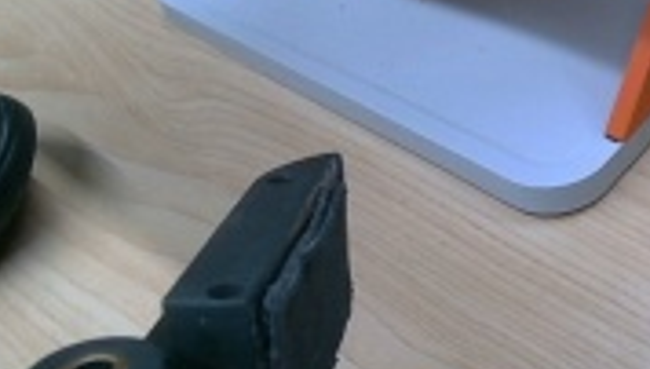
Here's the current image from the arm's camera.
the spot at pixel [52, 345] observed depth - 0.27 m
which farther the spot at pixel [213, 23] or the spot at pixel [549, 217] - the spot at pixel [213, 23]
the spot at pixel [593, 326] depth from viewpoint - 0.21 m
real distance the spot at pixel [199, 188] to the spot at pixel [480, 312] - 0.12 m
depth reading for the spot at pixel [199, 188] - 0.30 m
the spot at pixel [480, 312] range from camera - 0.23 m
